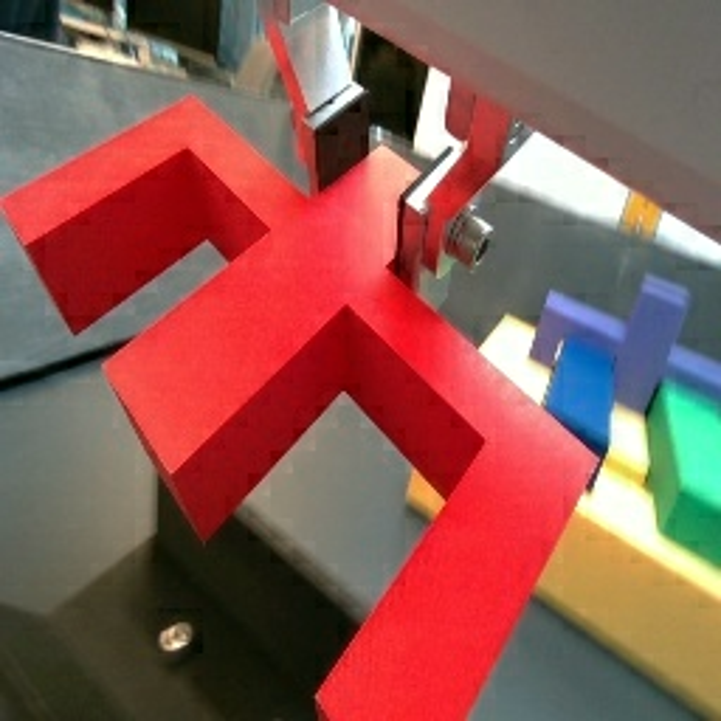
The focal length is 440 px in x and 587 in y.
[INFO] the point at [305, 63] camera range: 0.124 meters.
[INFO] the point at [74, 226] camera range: 0.127 meters.
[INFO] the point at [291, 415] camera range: 0.115 meters.
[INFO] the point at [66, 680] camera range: 0.151 meters.
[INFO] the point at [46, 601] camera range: 0.190 meters.
